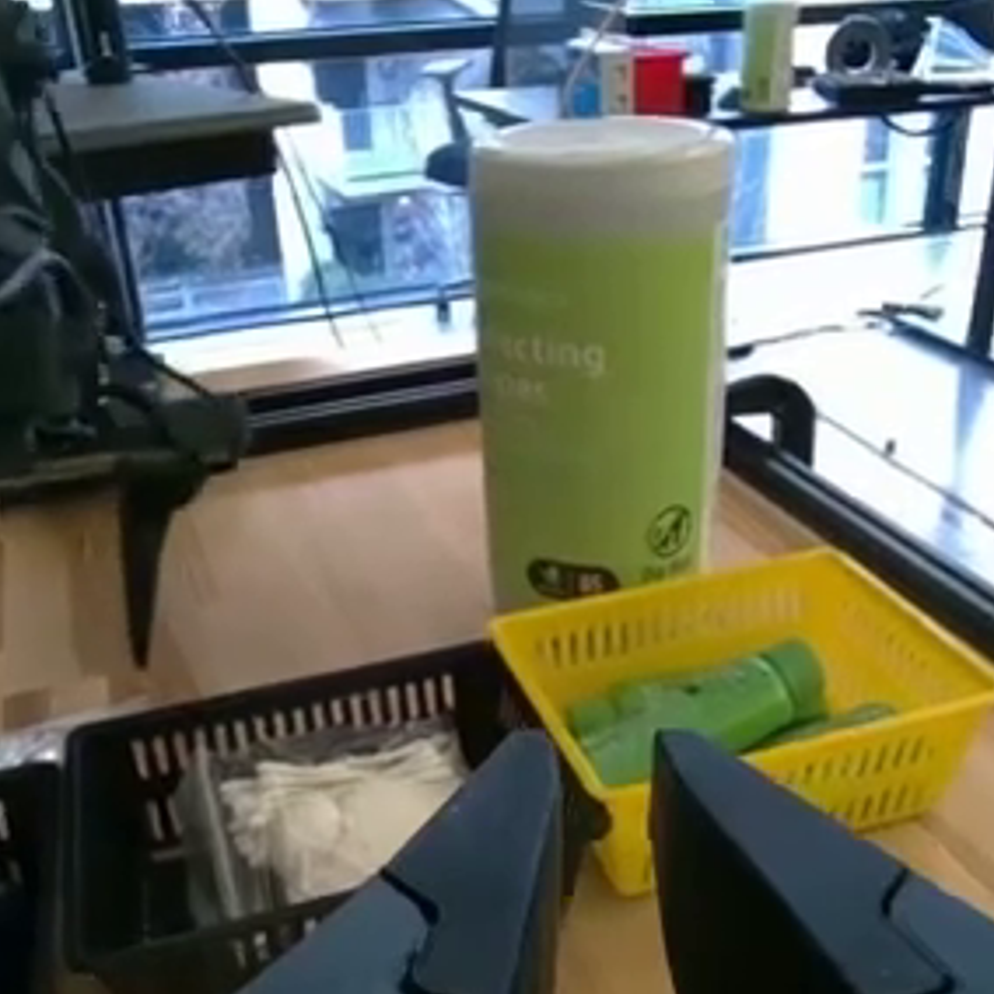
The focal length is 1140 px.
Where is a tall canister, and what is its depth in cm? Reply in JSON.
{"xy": [603, 190], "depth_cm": 41.5}
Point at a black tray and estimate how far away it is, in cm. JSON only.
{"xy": [166, 960], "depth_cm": 30.2}
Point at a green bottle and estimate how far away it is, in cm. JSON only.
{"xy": [736, 701], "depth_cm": 39.5}
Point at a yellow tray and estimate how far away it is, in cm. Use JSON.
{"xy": [687, 624], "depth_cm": 45.4}
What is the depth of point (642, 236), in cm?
42.2
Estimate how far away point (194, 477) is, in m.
0.437
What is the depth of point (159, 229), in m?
3.326
